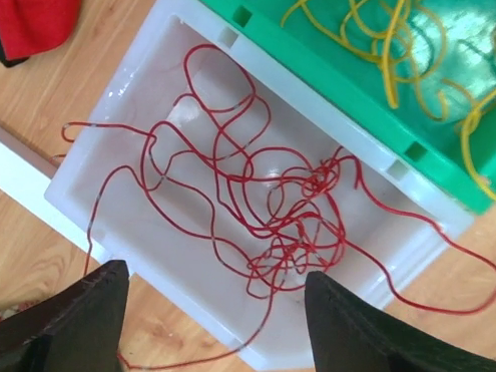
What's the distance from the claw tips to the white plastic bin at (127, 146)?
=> I'd put it at 10.3 centimeters.
